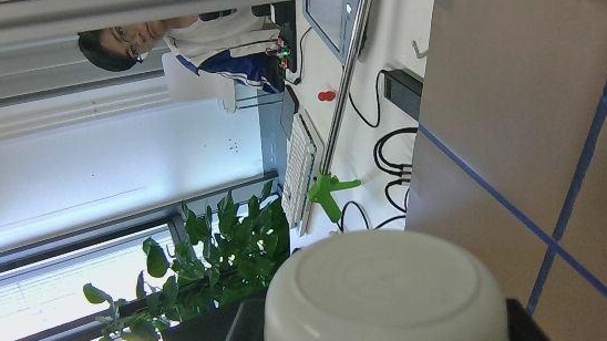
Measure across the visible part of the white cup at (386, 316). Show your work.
Real span: about 5.4 cm
Edge pixels: (265, 316), (505, 316)
Span in pixels = 505 - 265 = 240 px
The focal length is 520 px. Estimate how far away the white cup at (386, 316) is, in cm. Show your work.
Distance = focal length * real span / span in pixels = 520 * 5.4 / 240 = 11.7 cm
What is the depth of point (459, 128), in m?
0.61
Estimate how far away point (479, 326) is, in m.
0.11
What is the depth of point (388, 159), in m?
0.91
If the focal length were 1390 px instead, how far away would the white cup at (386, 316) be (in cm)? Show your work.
Distance = focal length * real span / span in pixels = 1390 * 5.4 / 240 = 31.3 cm
